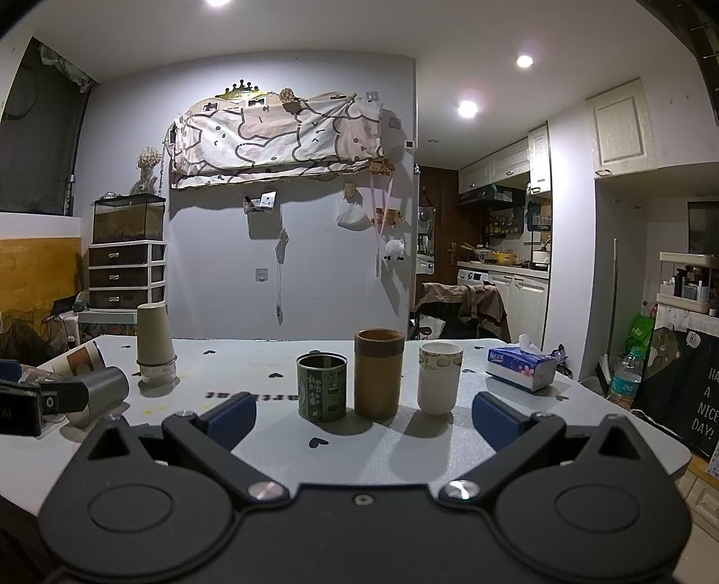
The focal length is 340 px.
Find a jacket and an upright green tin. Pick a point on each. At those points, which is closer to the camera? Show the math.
Jacket: at (489, 301), depth ≈ 148.4 cm
Upright green tin: at (322, 387), depth ≈ 43.9 cm
Compare the depths: 43.9 < 148.4
Answer: upright green tin
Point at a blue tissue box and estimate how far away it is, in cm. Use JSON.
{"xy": [521, 366], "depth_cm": 55.0}
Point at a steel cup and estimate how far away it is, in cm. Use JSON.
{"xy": [101, 395], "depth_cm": 35.2}
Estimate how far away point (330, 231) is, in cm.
138.8
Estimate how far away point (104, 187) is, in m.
1.183
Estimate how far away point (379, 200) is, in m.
1.378
